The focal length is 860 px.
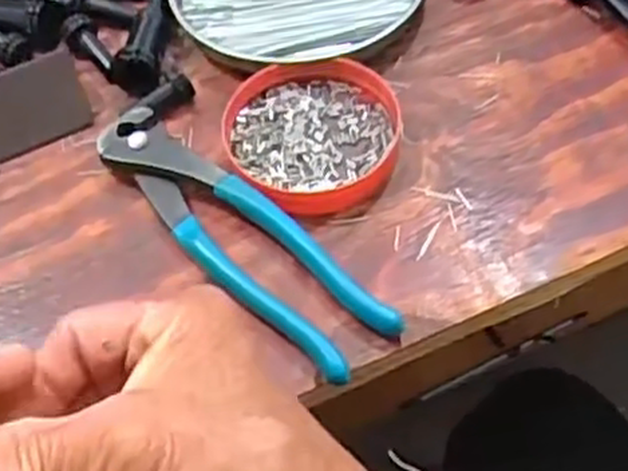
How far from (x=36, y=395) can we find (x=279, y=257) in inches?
5.29

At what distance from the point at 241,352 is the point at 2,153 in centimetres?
22.3

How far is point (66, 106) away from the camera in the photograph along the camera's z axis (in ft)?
1.39

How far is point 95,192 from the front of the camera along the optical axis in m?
0.40

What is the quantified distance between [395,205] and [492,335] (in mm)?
867

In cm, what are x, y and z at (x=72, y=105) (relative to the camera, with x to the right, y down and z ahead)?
(-11.9, -6.4, 42.4)

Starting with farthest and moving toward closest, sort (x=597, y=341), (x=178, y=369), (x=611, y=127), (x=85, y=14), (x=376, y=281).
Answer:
(x=597, y=341) → (x=85, y=14) → (x=611, y=127) → (x=376, y=281) → (x=178, y=369)

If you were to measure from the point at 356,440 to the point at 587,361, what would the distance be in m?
0.32

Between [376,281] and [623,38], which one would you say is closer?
[376,281]

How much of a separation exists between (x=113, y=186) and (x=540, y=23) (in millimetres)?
227

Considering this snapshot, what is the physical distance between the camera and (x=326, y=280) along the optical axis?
13.92 inches

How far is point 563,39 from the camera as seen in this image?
1.411 ft

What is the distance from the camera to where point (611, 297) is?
1.18m

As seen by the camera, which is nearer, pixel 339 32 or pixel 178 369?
pixel 178 369

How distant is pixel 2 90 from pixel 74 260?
0.10 m

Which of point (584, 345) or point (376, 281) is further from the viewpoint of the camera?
point (584, 345)

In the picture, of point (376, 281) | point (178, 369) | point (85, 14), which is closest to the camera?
point (178, 369)

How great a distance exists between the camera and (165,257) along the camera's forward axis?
1.236 feet

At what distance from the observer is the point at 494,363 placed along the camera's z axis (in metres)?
1.18

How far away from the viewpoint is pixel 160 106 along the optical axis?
1.348ft

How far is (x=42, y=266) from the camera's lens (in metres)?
0.38

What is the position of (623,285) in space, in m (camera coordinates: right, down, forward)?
(0.417, 0.068, 1.173)

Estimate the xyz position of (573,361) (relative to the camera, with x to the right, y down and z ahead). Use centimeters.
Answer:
(34.5, 16.8, 115.6)
